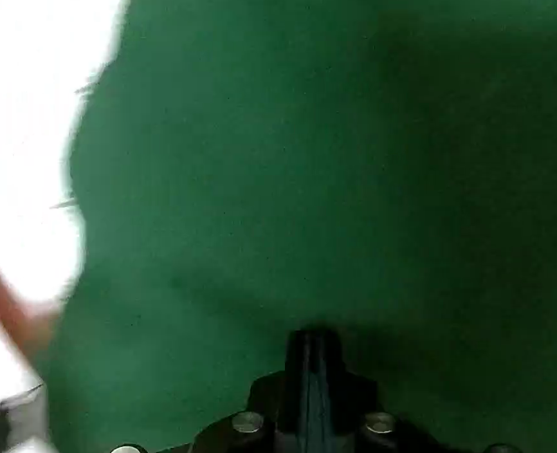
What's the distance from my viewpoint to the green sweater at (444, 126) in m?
0.087

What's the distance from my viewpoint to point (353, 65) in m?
0.092

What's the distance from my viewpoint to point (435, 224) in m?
0.094

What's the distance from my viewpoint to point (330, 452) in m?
0.073

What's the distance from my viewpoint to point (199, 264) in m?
0.123

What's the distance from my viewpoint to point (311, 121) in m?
0.100

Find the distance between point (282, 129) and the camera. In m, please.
0.103

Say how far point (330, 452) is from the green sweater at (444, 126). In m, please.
0.078

